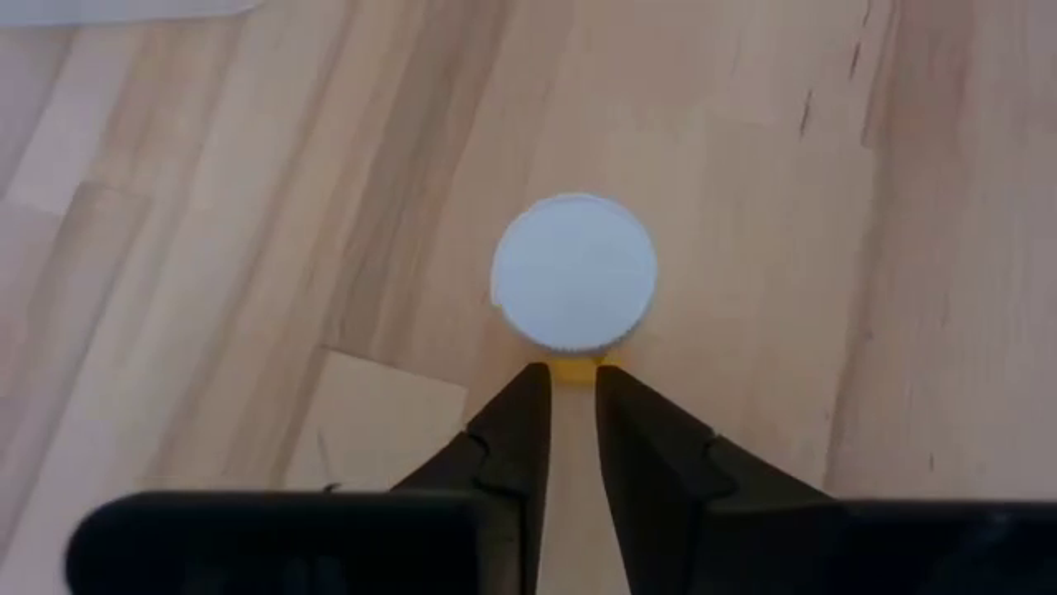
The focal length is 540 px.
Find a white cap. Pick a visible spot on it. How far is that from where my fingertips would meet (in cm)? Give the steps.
Where the fingertips would meet: at (581, 395), depth ~ 11.0 cm
White cap: at (573, 265), depth ~ 8.5 cm
Ahead = object depth - fingertip depth = 8.5 - 11.0 = -2.5 cm
Right of the fingertips ~ -0.3 cm
Down from the fingertips ~ -2.5 cm
Distance = sqrt(ahead**2 + right**2 + down**2) = sqrt((-2.5)**2 + (-0.3)**2 + (-2.5)**2) = 3.5 cm
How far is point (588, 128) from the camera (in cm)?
16.5
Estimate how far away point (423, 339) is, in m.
0.157
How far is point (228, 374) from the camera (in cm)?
15.9
